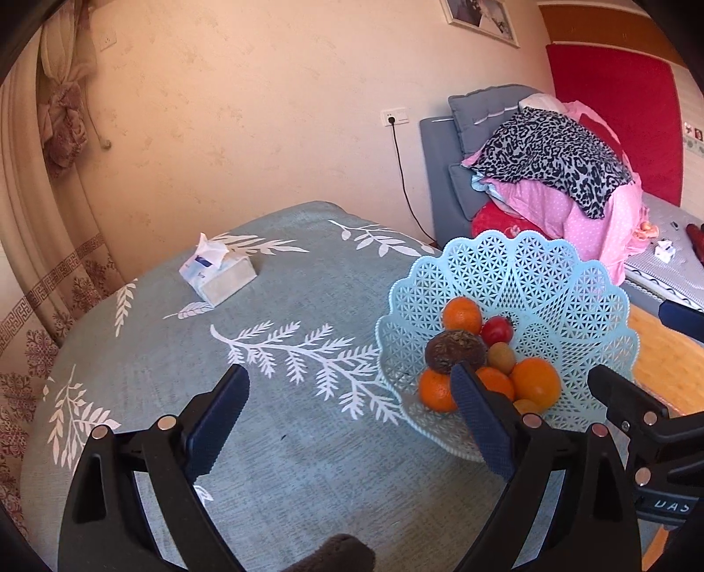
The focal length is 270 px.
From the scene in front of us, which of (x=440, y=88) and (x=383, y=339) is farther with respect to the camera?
(x=440, y=88)

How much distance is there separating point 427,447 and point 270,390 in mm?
152

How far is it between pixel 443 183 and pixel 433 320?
1.412 m

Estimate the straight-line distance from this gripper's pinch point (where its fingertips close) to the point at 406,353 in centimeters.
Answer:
10.0

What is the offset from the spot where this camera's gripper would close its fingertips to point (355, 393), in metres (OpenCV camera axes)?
(0.006, 0.054, 0.092)

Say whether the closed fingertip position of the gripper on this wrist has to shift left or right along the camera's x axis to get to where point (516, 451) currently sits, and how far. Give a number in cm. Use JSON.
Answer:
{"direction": "right", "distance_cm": 5.0}

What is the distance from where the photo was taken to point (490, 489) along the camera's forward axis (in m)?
0.125

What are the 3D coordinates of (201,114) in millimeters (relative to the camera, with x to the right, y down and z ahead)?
(-620, -739, 831)

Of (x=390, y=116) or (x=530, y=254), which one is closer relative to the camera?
(x=530, y=254)

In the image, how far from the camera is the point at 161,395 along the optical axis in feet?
0.819

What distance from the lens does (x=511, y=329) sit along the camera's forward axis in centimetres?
20.0

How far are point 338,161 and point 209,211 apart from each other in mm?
650

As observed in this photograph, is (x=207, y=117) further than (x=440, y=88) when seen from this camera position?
No

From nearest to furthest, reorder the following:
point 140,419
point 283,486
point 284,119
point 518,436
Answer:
point 518,436 → point 283,486 → point 140,419 → point 284,119

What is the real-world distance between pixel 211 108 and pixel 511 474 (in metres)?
1.298

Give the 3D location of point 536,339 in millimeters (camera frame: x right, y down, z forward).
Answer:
(169, 44, 199)

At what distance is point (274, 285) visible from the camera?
0.385 meters

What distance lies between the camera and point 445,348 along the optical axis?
158 mm

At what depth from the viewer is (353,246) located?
1.399 ft

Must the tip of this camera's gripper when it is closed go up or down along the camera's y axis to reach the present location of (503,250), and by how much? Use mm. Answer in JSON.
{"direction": "up", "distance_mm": 75}

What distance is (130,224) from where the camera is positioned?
856 mm

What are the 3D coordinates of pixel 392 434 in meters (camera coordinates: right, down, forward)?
(0.033, 0.110, 0.184)

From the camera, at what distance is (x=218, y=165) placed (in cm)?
97.0

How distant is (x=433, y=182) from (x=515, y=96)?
1.020m

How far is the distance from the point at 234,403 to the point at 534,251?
0.274 metres

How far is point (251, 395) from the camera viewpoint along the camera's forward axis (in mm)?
238

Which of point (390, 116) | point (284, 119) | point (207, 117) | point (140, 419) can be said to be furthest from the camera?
point (390, 116)
